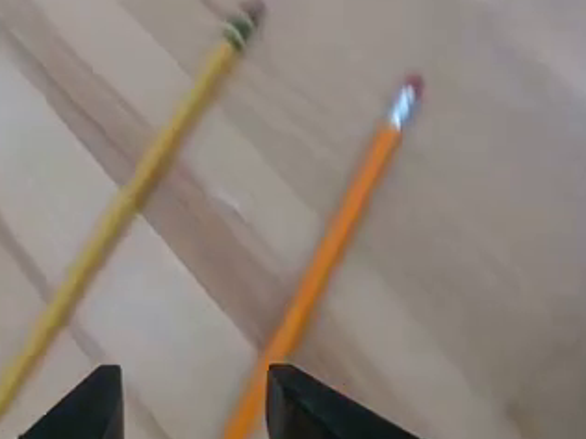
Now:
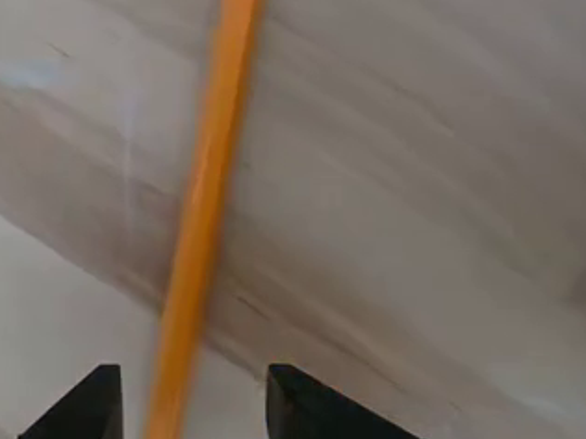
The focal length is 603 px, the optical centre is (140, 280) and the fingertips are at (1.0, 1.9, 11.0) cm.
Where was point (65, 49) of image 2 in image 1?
[255, 192]
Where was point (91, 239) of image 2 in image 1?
[237, 299]
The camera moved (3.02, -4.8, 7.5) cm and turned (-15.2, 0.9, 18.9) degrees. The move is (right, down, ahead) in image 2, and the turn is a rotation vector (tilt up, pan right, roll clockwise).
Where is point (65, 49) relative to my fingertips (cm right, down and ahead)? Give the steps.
Match in image 1: (255, 192)
Lens distortion: small
Corrected for the turn = (255, 192) rotated by (15.2, -0.9, -18.9) degrees = (190, -14)
Disparity in x = 190 - 65 = 125 px
Pixels from centre = 190 - 140 = 50 px
Depth = (focal length * move right - pixels from centre * move ahead) / disparity = (603 * 3.02 - 50 * 7.5) / 125 = (1821.06 - 375) / 125 = 1446.06 / 125 = 11.6 cm
Right of the camera = (x - centre x) * depth / focal length = (65 - 140) * 11.6 / 603 = -1.4 cm
Down from the camera = (y - centre y) * depth / focal length = (49 - 280) * 11.6 / 603 = -4.4 cm
From the fingertips = (right, down, depth) - fingertips = (-1.4, -4.4, 11.6) - (1.0, 1.9, 11.0) = (-2.4, -6.3, 0.6) cm
Would closing now pinch that exact spot? no
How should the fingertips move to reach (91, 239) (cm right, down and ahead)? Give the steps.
Match in image 1: (237, 299)
Lens distortion: small
Corrected for the turn = (237, 299) rotated by (15.2, -0.9, -18.9) degrees = (205, 107)
Disparity in y = 107 - 239 = -132 px
Pixels from centre = 107 - 280 = -173 px
Depth = (focal length * move down - pixels from centre * move ahead) / disparity = (603 * (-4.8) - (-173) * 7.5) / (-132) = (-2894.4 - (-1297.5)) / (-132) = -1596.9 / (-132) = 12.1 cm
Right of the camera = (x - centre x) * depth / focal length = (91 - 140) * 12.1 / 603 = -1.0 cm
Down from the camera = (y - centre y) * depth / focal length = (239 - 280) * 12.1 / 603 = -0.8 cm
From the fingertips = (right, down, depth) - fingertips = (-1.0, -0.8, 12.1) - (1.0, 1.9, 11.0) = (-2.0, -2.7, 1.1) cm
Would closing now pinch that exact spot? no
